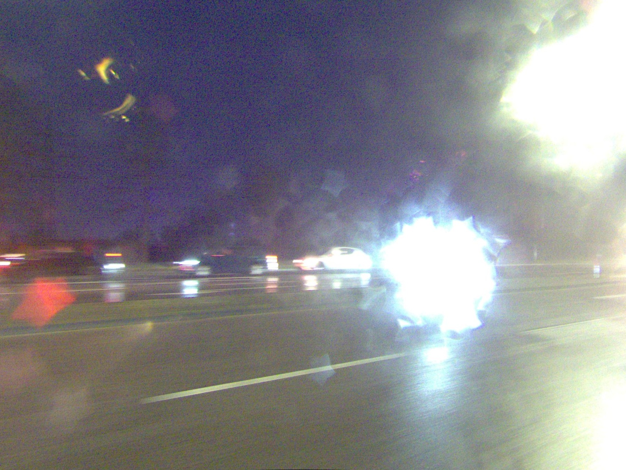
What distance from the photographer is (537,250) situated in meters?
54.6

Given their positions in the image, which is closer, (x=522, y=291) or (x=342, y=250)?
(x=522, y=291)

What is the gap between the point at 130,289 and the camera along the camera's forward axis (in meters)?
10.7

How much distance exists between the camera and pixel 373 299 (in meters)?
9.51

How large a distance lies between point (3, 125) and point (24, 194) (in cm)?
473

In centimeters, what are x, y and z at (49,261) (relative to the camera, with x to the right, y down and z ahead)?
(-978, 95, 1403)

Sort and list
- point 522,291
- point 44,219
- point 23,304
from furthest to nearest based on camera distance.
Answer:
point 44,219 > point 522,291 > point 23,304

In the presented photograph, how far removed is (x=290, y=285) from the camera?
12.0m

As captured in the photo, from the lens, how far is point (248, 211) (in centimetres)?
3286

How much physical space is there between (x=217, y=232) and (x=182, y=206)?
168 inches

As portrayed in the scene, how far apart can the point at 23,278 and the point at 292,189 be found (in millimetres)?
22264

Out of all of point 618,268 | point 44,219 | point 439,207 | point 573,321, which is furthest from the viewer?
point 439,207

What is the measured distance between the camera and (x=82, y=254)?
1471 cm

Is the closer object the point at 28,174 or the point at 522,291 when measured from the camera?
the point at 522,291

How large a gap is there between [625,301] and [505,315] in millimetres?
4663

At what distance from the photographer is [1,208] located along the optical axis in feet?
86.6

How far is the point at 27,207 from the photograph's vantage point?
26.1 meters

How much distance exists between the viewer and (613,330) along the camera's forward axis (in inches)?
268

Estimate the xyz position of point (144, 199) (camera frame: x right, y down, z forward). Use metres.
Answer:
(-12.95, -2.63, 29.31)

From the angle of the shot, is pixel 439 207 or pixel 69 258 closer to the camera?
pixel 69 258

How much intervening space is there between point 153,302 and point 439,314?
19.0 feet

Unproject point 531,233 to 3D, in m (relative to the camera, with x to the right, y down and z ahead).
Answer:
(24.79, -0.13, 44.29)

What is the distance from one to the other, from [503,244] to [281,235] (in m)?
32.2
